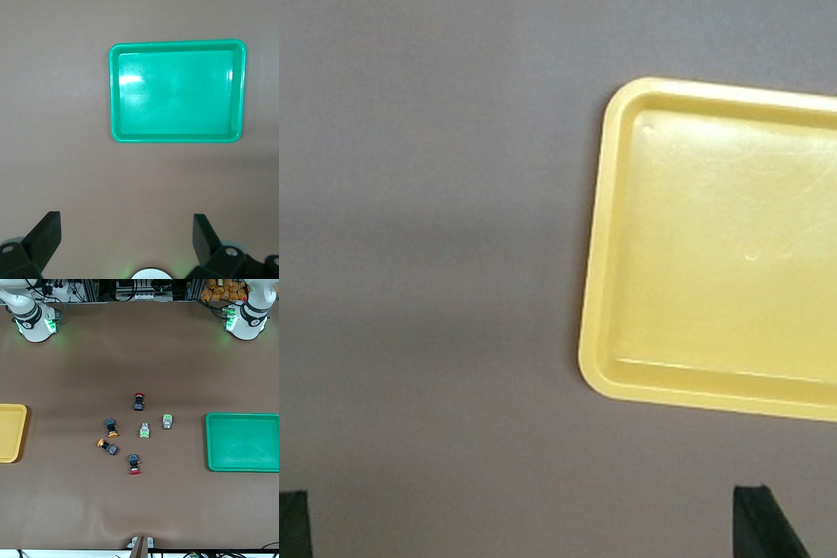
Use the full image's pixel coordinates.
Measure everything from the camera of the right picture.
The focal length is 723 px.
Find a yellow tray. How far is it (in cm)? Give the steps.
Pixel: (798, 251)
Edges: (782, 415), (816, 95)
Size in pixels = √((816 − 782)² + (415 − 95)²) = 322 px
Actual size ≈ 26.5 cm
Depth = focal length × actual size / size in pixels = 723 × 26.5 / 322 = 59.5 cm
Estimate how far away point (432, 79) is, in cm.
59.2
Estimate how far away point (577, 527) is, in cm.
64.5
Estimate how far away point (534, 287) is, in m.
0.61
